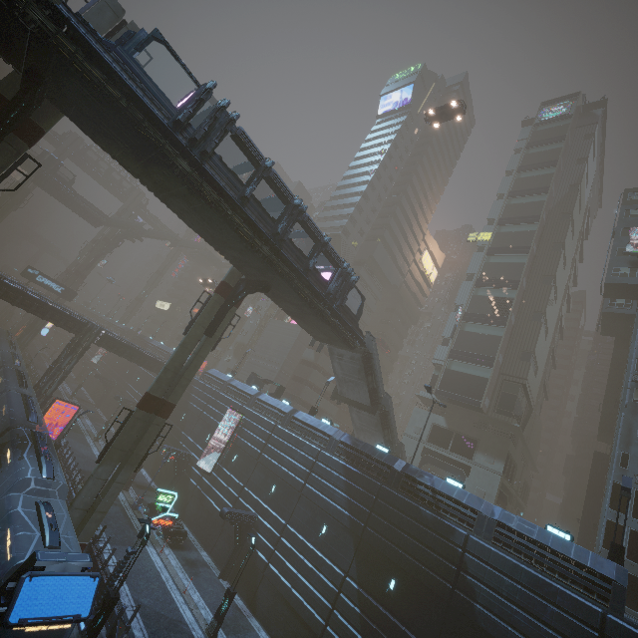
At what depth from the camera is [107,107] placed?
1309 centimetres

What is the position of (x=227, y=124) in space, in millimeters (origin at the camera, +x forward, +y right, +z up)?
(15711, -4492, 9598)

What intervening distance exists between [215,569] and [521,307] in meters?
46.2

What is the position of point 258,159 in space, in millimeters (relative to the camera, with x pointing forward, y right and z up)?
(17047, -3223, 8550)

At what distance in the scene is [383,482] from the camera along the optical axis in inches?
907

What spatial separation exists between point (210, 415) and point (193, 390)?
6177 millimetres

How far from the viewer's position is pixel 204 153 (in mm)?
15055

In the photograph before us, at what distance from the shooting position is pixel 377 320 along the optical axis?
70.9m

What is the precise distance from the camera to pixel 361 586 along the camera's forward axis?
20.4 meters

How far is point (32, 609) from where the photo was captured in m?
10.2

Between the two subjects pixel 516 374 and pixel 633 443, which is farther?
pixel 516 374

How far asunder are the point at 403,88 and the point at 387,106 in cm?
450

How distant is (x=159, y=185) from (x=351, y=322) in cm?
1581

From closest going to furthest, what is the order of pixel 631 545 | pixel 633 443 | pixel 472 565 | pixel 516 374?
pixel 472 565 < pixel 631 545 < pixel 633 443 < pixel 516 374

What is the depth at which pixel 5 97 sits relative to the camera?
14367mm

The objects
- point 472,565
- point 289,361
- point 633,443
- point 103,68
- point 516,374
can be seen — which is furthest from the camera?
point 289,361

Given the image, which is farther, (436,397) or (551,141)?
(551,141)

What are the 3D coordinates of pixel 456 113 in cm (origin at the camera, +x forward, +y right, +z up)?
(3366, 1446, 2172)

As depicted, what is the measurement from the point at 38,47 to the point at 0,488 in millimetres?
23332

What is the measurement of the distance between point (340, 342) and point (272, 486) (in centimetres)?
1382

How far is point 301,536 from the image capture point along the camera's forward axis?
23.8 meters

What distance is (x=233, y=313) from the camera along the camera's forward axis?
79.1 ft

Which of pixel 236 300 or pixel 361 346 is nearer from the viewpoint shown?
pixel 236 300
